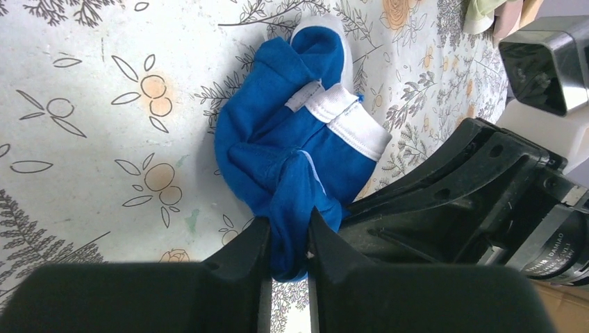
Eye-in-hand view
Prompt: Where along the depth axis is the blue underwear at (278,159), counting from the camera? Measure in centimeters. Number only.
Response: 12.8

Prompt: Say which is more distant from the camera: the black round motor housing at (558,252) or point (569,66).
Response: black round motor housing at (558,252)

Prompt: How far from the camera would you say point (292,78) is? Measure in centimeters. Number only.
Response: 14.0

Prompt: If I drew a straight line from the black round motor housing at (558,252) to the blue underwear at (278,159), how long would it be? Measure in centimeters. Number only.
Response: 15.8

